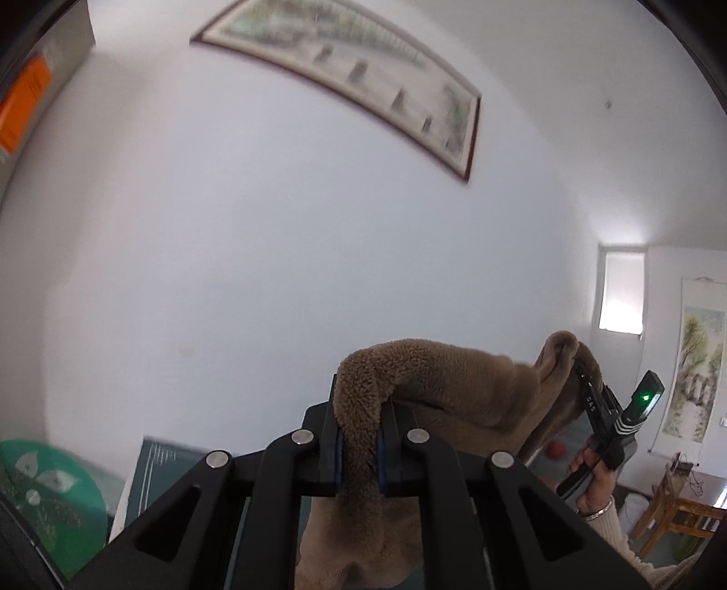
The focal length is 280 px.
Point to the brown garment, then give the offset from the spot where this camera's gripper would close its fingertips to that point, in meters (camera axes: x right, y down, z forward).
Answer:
(455, 381), offset (0.040, -0.004, -0.022)

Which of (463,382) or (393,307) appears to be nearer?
(463,382)

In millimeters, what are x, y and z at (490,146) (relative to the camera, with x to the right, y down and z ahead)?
(658, -805, 1120)

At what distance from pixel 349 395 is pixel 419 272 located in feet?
2.905

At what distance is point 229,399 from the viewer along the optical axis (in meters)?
0.677

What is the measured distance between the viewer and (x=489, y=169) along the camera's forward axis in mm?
1109

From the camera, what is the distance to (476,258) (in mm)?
1079

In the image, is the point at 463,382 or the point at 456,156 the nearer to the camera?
the point at 463,382

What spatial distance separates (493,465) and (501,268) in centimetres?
128.9

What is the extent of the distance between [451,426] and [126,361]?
2.559 feet

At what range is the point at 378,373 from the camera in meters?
0.095

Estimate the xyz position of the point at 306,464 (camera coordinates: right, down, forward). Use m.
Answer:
(-0.016, 0.046, 0.072)

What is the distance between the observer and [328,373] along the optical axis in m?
0.816

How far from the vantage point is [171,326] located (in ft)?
1.955

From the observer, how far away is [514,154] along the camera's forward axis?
1.234m

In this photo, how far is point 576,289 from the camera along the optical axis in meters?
1.778

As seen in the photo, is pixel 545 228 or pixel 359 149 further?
pixel 545 228

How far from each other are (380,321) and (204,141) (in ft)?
2.503
